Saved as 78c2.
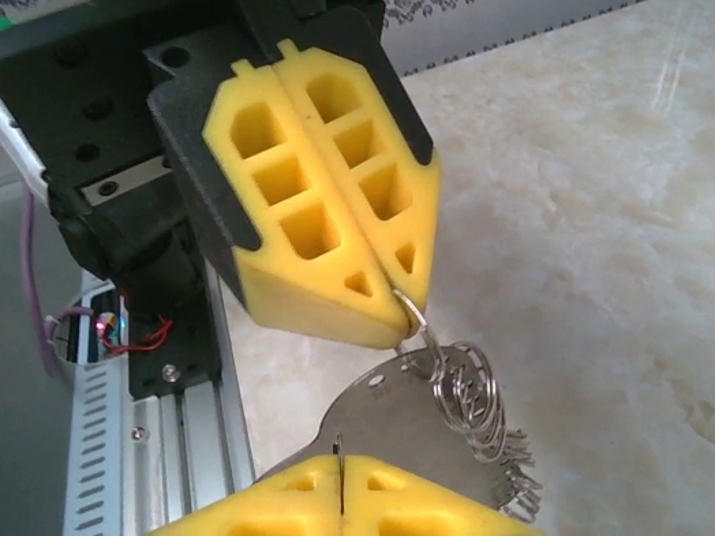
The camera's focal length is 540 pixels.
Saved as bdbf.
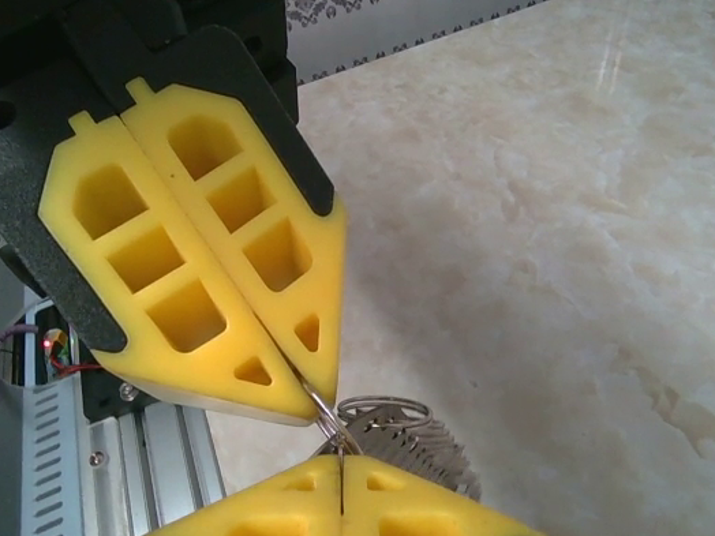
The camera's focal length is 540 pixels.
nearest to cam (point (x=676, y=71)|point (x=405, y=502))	point (x=405, y=502)
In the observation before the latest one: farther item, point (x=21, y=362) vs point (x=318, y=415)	point (x=21, y=362)
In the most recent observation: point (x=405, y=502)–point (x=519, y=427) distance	28.7 cm
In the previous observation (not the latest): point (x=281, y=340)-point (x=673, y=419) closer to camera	point (x=673, y=419)
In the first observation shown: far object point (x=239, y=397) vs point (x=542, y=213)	point (x=542, y=213)
